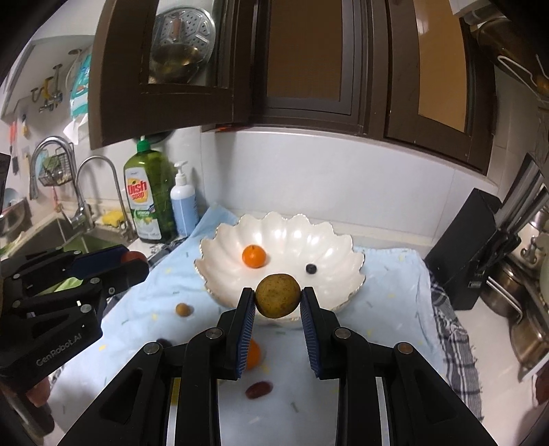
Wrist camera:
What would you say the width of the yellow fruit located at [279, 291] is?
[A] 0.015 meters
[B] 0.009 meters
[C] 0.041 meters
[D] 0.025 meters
[D] 0.025 meters
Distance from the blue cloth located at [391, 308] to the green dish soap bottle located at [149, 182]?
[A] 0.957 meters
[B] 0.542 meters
[B] 0.542 meters
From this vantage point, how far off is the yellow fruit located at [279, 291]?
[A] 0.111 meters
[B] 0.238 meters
[A] 0.111 meters
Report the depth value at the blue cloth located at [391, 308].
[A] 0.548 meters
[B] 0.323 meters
[B] 0.323 meters
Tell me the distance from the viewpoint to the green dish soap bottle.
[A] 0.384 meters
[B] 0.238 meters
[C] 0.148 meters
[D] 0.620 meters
[A] 0.384 meters
